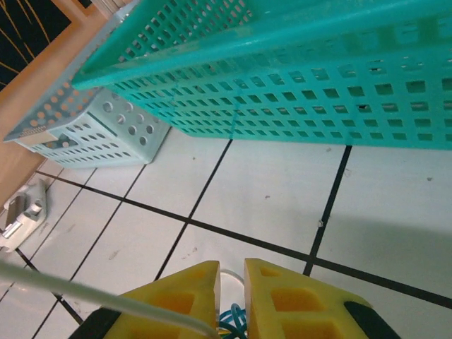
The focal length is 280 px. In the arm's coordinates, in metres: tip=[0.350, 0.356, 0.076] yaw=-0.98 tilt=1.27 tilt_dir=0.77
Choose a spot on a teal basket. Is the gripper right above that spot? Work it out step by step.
Teal basket: at (342, 72)
Going straight down, the gripper lands at: (299, 323)
Error right in the picture ≈ 0.058 m
Error up in the picture ≈ 0.062 m
Picture right, in the arm's axes = (cos(yaw), sin(yaw)) = (cos(-0.98), sin(-0.98)) = (0.557, -0.830)
Picture up, in the arm's axes = (-sin(yaw), cos(yaw)) = (0.830, 0.557)
Move = error right · picture right + error up · picture up = 0.058 · (0.557, -0.830) + 0.062 · (0.830, 0.557) = (0.084, -0.014) m
Goal = tip + move = (0.350, 0.356) + (0.084, -0.014) = (0.434, 0.342) m
Length of the move = √(0.084² + (-0.014)²) = 0.085 m
Lined up (within 0.02 m)? 0.085 ≥ 0.02, so no
